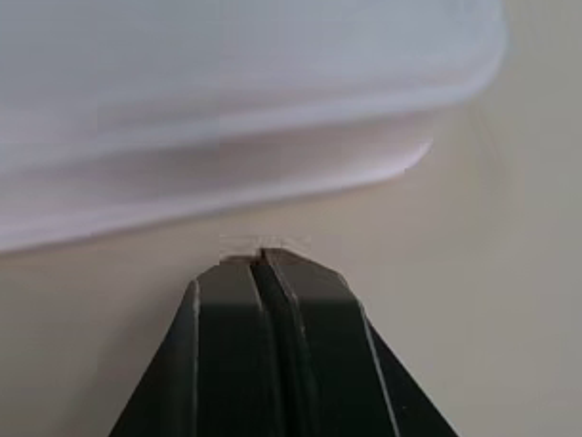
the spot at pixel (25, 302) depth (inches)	3.7
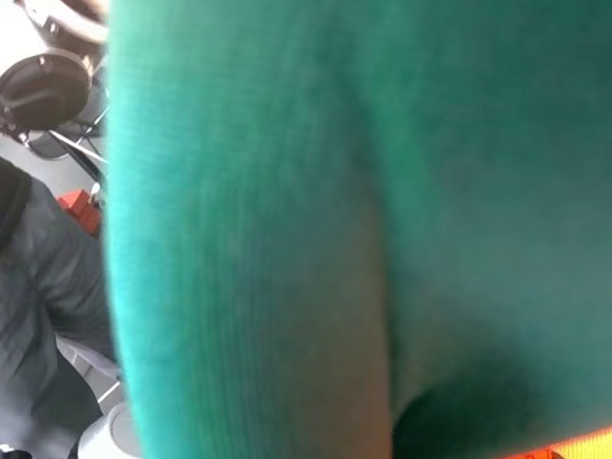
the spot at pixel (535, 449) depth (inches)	2.8
